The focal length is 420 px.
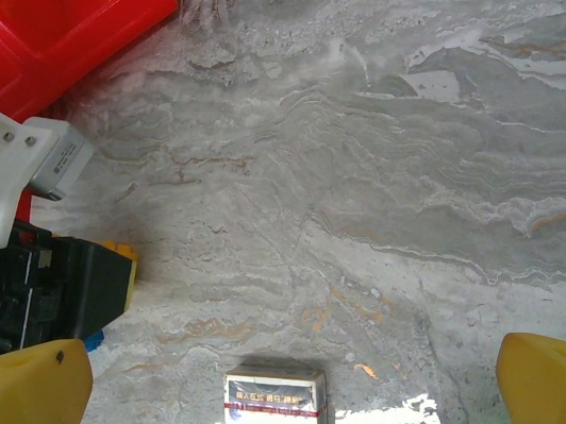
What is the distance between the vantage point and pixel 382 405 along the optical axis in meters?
0.24

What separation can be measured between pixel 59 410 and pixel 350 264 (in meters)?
0.19

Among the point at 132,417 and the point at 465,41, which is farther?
the point at 132,417

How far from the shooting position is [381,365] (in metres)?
0.24

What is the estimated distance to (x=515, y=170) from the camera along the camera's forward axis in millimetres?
225

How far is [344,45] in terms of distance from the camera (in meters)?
0.27

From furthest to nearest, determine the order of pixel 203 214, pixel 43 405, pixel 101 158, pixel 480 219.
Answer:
pixel 101 158, pixel 203 214, pixel 480 219, pixel 43 405

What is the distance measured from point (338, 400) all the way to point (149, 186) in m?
0.20

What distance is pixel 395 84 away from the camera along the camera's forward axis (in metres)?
0.26

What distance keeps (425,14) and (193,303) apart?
24.4 cm

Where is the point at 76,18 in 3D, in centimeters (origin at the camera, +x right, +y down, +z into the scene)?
(-18.4, -17.2, 36.4)

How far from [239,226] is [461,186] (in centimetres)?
14.3

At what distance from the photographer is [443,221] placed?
236mm

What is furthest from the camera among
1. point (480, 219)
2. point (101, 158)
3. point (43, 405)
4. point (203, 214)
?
point (101, 158)

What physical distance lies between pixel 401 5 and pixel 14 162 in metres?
0.24

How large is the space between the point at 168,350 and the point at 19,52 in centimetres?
24.4

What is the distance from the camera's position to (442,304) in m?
0.23

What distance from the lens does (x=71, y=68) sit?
0.32 metres

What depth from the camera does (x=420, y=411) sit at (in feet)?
0.76

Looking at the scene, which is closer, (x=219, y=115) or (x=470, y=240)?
(x=470, y=240)

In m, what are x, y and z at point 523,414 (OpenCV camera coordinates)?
(0.049, 0.042, 0.085)

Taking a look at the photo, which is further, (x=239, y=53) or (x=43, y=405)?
(x=239, y=53)

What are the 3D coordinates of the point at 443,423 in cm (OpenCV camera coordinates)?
(8.7, 11.5, 22.6)
